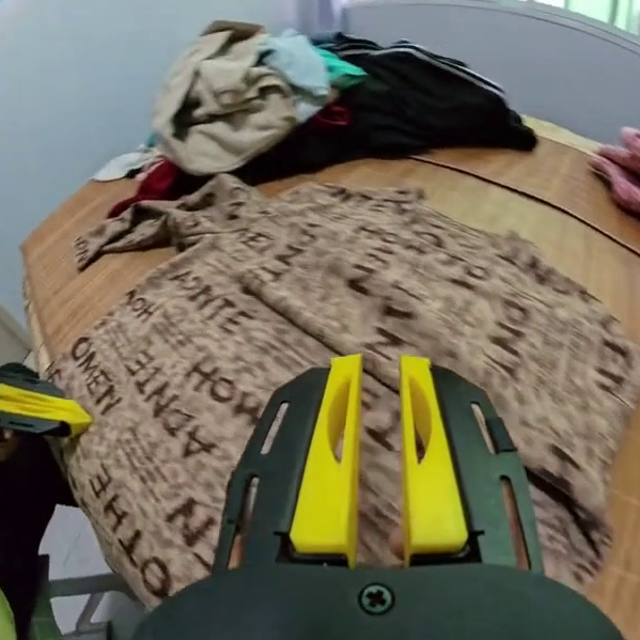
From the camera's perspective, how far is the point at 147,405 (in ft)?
0.951

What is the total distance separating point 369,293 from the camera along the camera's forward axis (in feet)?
1.088

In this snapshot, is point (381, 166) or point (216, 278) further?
point (381, 166)

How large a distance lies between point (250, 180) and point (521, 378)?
0.626 m

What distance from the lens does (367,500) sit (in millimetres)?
201

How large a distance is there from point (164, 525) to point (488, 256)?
48.0 centimetres

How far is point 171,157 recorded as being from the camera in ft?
1.904

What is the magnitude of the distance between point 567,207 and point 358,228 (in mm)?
442

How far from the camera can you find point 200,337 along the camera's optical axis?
343 millimetres

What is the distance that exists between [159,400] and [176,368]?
0.041 metres

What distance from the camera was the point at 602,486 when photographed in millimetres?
146

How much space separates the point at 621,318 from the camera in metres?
0.272

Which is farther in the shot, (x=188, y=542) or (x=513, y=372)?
(x=513, y=372)

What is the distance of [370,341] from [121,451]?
0.286 metres

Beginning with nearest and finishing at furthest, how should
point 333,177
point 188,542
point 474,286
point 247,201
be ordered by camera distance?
1. point 188,542
2. point 474,286
3. point 247,201
4. point 333,177

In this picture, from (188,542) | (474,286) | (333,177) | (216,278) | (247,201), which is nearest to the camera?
(188,542)

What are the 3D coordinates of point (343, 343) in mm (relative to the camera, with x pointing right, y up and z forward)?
(23, -23, 295)

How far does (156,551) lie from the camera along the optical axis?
0.190 m

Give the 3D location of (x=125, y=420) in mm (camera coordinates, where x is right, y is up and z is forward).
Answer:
(-218, -97, 282)

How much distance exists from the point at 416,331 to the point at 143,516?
32.3cm

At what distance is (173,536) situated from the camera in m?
0.198

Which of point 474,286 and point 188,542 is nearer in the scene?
point 188,542

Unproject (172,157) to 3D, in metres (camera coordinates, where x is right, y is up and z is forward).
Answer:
(-0.331, 0.358, 0.578)
